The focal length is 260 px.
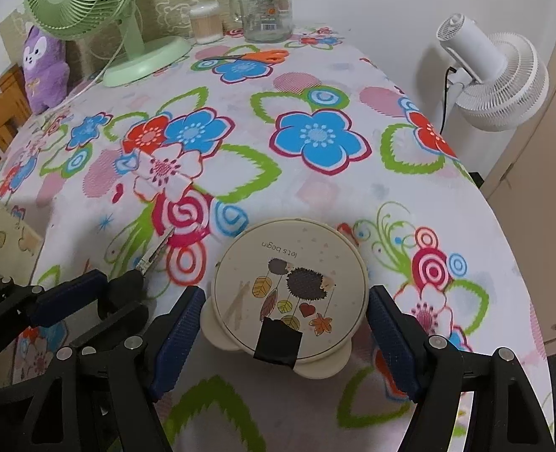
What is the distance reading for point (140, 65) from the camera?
0.309 m

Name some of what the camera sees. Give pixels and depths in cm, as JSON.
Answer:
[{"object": "round lidded box", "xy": [290, 292], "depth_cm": 11.3}]

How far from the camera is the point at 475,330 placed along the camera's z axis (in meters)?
0.113

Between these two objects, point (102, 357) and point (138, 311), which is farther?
point (138, 311)

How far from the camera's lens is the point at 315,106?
8.93 inches

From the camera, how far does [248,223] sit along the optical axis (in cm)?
16.1

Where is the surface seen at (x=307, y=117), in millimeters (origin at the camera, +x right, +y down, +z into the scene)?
(26, -97, 218)

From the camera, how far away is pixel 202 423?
0.101 m

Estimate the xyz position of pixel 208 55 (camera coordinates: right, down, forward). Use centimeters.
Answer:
(-10.8, -26.0, 32.6)

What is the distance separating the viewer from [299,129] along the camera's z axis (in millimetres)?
208

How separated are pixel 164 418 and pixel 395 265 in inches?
6.25

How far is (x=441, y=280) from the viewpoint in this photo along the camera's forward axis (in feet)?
0.435

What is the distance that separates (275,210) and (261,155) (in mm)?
53

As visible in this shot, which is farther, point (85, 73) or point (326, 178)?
point (85, 73)

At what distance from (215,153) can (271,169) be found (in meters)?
0.050

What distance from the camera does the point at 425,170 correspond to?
179mm

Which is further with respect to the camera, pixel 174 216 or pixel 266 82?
pixel 266 82

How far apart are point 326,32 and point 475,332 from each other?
1.606 ft
